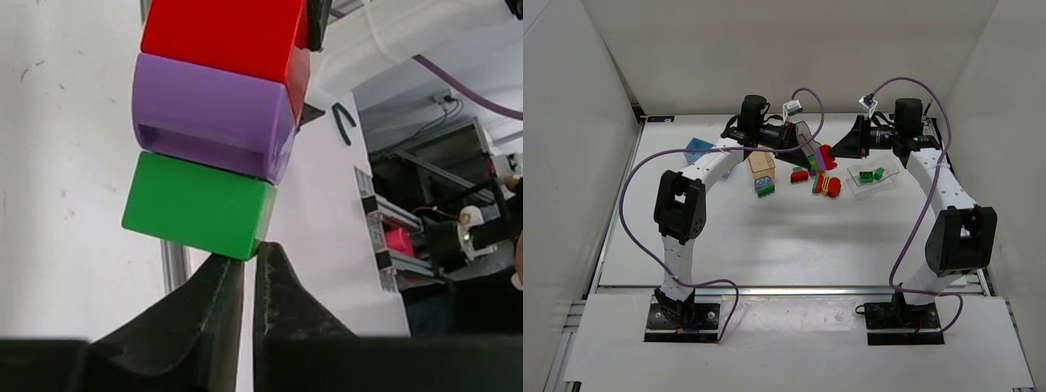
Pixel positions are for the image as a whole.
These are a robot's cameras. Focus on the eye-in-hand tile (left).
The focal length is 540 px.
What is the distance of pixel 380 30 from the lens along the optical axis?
470 mm

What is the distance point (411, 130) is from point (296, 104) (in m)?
3.061

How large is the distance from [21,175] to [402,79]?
7.810 ft

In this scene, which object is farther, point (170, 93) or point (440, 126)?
point (440, 126)

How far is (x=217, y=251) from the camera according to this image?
123mm

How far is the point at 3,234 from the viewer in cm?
37.5

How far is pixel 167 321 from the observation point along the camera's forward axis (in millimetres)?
88

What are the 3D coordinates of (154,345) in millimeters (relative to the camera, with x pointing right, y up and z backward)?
(-15, -21, -78)

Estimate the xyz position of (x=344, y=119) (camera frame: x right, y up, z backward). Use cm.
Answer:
(16.6, 15.2, -106.7)

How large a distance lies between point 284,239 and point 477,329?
1.922 feet

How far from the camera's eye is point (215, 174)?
0.123 metres

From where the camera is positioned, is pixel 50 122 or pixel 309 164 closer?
pixel 50 122

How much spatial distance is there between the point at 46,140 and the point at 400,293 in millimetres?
848

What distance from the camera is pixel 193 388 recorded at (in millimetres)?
80

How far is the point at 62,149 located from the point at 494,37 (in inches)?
90.98

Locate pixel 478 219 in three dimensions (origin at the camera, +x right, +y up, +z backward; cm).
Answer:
(50.0, -5.3, -122.5)

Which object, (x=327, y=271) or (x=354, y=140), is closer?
(x=327, y=271)

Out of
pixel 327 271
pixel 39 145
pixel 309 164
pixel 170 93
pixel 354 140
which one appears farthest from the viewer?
pixel 354 140

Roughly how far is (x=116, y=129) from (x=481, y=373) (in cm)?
50.5

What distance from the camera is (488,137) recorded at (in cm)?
309.4

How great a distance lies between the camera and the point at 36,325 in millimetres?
373

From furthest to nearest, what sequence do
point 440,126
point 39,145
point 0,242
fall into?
point 440,126 > point 39,145 > point 0,242

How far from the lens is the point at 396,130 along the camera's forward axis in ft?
9.966
